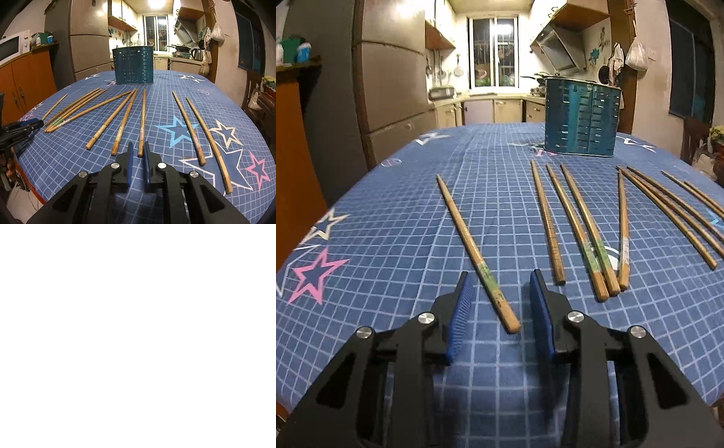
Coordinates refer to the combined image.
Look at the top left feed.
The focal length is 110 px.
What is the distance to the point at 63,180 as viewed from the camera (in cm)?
8.7

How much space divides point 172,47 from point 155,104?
336.6cm

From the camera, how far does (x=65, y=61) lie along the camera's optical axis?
676 millimetres

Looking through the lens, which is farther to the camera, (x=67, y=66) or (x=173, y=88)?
(x=67, y=66)

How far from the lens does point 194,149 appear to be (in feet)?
0.399

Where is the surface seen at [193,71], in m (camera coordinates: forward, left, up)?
(1.262, -0.800, 0.656)

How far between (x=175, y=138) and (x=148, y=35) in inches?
142.53

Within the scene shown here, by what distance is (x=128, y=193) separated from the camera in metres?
0.083

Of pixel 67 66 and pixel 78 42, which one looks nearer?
pixel 78 42

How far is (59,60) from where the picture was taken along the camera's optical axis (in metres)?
0.690

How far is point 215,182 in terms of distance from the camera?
0.250 feet

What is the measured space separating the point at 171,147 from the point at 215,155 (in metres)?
0.065

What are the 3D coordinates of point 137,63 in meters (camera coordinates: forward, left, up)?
(0.325, 0.002, 0.183)

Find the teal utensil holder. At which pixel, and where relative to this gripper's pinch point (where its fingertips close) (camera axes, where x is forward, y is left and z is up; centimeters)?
(133, 65), offset (20.3, 1.4, 21.2)

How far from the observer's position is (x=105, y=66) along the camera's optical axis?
105.5 cm

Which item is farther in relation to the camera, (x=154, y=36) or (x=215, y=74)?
(x=154, y=36)

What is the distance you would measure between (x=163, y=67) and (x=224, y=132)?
9.386ft

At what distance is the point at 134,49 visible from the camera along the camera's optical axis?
0.974ft
